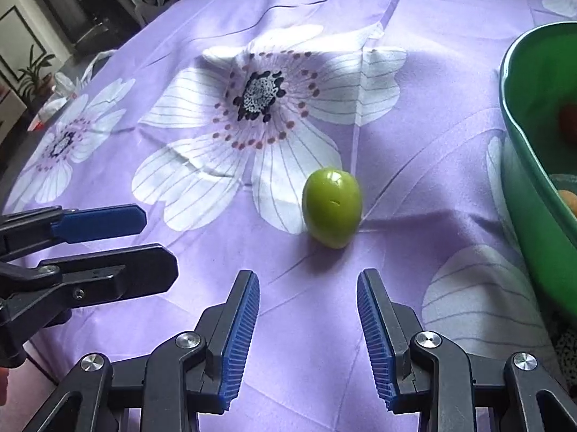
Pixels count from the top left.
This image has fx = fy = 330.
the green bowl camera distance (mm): 93
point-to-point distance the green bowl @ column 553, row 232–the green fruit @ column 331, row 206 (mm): 106
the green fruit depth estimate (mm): 168
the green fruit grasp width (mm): 32
